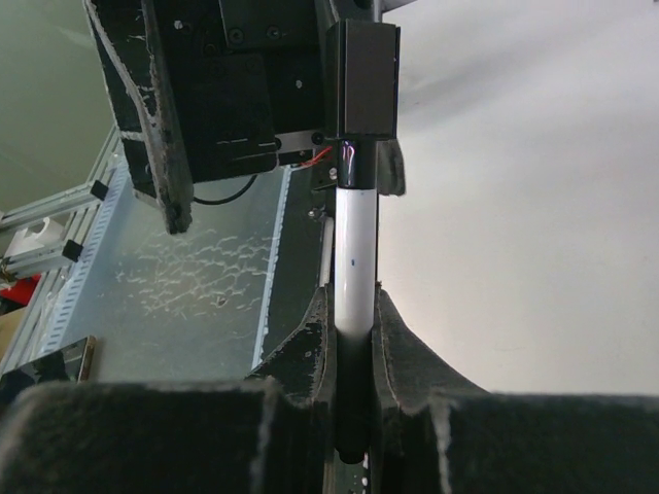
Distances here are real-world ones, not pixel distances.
Any idea how far the point at (597,124) is from the point at (172,206)? A rough figure will do.
Roughly 433 mm.

Camera-to-point at (597,124) range? A rough figure will do.
Roughly 412 mm.

how about the point at (51,369), is it farther than 400 mm from the camera
Yes.

Let me know the depth of the point at (386,104). A rough figure will do.
Roughly 91 mm.

I want to know how far the point at (51,369) is from the point at (617,65). A rough figure will do.
Roughly 751 mm.

What's the z-distance of the point at (32,118) from the camera? A rough figure will do.
Roughly 1648 mm.

Compared with the point at (172,206), is the point at (367,89) farther from the camera?
No.

